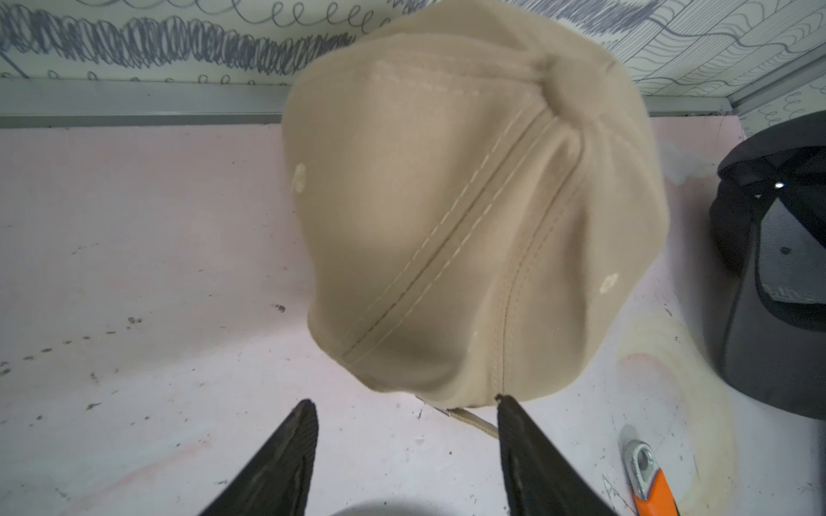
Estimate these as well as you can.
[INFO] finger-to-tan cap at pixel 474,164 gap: 0.076 meters
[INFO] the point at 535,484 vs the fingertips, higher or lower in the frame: lower
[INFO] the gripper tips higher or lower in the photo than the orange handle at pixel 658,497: higher
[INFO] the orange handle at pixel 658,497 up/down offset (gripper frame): down by 0.143 meters
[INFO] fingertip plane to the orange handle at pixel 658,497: 0.043 meters
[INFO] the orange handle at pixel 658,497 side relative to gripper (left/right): right
